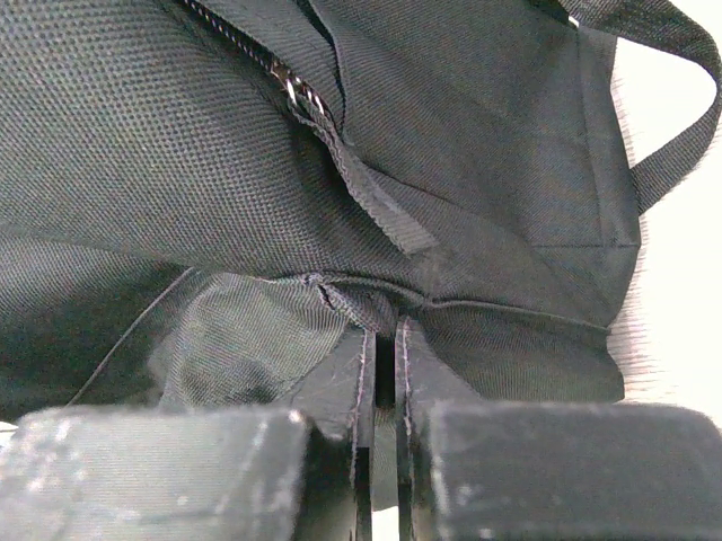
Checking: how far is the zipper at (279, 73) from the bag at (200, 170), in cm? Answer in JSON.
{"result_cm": 2.8}
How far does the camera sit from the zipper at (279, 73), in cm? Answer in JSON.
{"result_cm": 11.1}
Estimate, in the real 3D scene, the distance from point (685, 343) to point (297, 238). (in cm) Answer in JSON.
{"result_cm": 19.3}
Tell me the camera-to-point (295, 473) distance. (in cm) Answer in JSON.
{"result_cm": 3.4}
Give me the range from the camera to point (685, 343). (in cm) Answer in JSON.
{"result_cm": 21.3}
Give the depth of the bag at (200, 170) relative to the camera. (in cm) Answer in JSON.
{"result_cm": 10.7}
